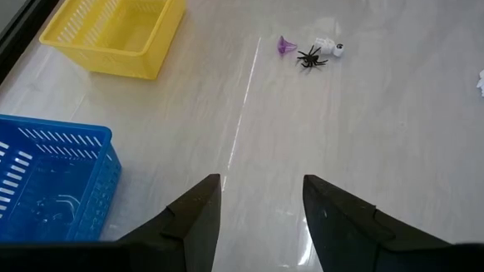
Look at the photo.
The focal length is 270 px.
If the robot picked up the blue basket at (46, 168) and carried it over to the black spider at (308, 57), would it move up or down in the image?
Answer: up
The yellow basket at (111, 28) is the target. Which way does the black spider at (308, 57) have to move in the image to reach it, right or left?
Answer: left
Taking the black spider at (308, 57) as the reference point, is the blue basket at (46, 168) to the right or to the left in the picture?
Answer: left
